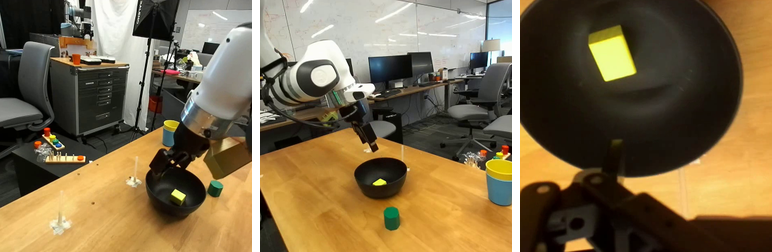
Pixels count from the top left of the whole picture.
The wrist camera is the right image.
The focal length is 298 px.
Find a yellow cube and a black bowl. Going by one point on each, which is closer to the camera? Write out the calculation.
Yellow cube: pixel (613, 55), depth ≈ 23.9 cm
Black bowl: pixel (670, 109), depth ≈ 29.0 cm
Depths: 23.9 < 29.0
Closer to the camera: yellow cube
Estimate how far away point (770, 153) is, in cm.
33.9
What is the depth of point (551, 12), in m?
0.204
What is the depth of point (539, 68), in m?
0.240
